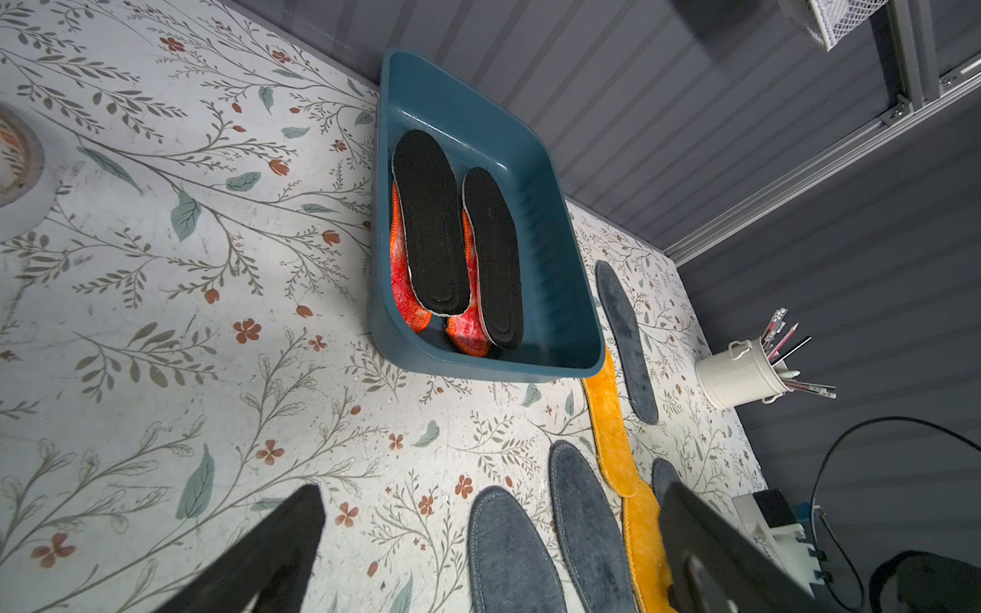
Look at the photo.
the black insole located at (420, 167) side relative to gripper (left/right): left
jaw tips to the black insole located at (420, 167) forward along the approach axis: 34.0cm
